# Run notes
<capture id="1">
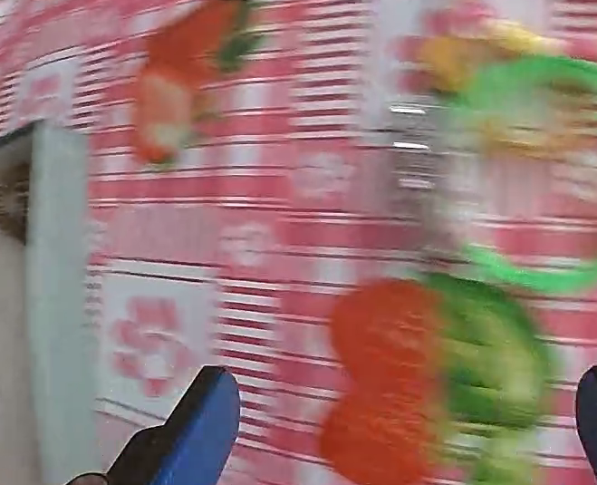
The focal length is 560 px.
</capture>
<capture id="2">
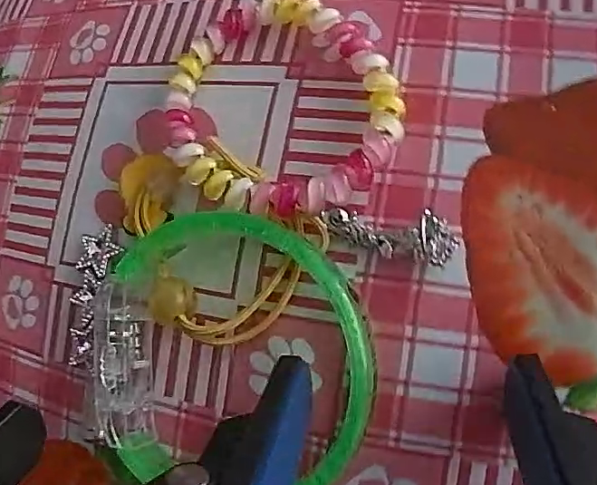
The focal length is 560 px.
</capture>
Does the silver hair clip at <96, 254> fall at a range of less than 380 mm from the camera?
Yep.
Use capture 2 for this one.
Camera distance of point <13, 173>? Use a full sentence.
The distance between the lens and point <13, 173> is 187 mm.
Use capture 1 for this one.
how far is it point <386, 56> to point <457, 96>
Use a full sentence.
The straight-line distance between point <386, 56> and point <457, 96> is 36 mm.
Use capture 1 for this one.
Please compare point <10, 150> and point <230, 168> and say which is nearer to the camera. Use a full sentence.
The nearer to the camera, of point <10, 150> and point <230, 168>, is point <230, 168>.
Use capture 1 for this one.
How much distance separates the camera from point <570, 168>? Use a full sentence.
The camera is separated from point <570, 168> by 170 mm.
